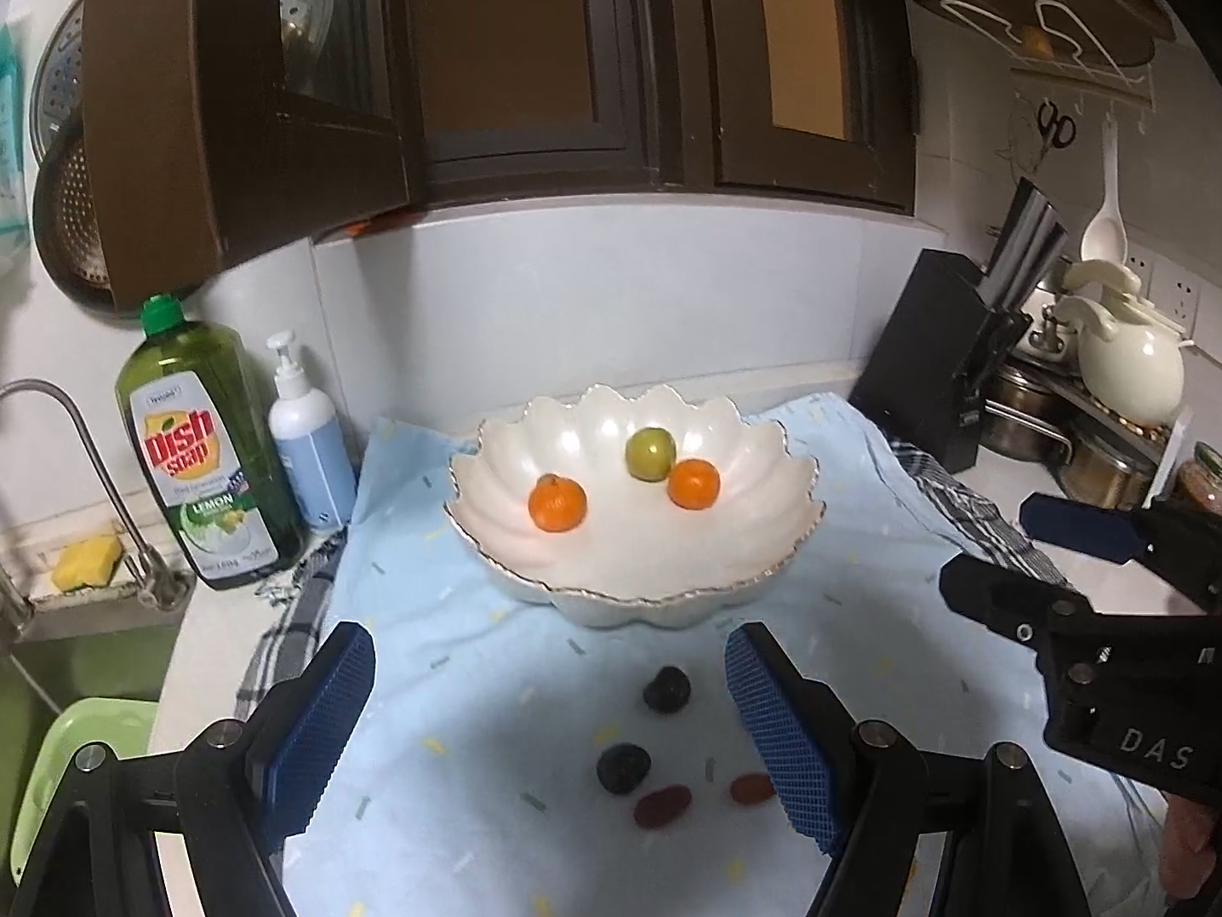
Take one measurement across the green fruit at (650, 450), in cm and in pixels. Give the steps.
Actual size ≈ 4.9 cm
Edge pixels: (650, 427), (650, 482)
Size in the image = 482 - 427 = 55 px
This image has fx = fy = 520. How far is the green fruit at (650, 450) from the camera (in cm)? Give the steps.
Depth = focal length · actual size / size in the image = 520 · 4.9 / 55 = 46.3 cm
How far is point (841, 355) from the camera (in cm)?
58.0
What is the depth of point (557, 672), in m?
0.319
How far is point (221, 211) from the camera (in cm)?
13.0
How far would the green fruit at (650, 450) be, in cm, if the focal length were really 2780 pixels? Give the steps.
Depth = focal length · actual size / size in the image = 2780 · 4.9 / 55 = 247.7 cm
